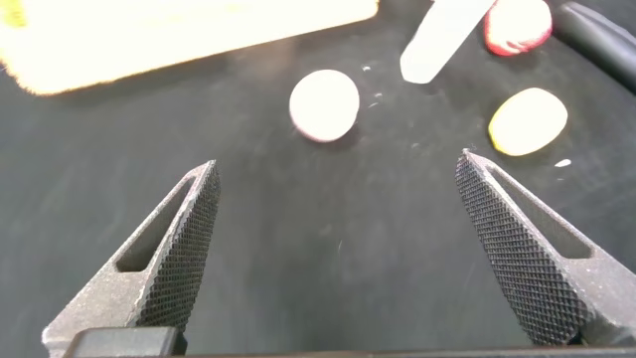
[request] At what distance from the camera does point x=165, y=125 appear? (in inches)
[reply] 12.4 inches.
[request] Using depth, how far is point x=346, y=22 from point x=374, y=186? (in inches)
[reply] 8.5 inches.
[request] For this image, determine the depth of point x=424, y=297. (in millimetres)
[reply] 296 millimetres.
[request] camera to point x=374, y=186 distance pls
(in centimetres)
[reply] 32.6 centimetres.
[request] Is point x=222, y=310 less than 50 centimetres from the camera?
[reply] Yes.
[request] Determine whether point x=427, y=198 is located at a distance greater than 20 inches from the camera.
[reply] No.
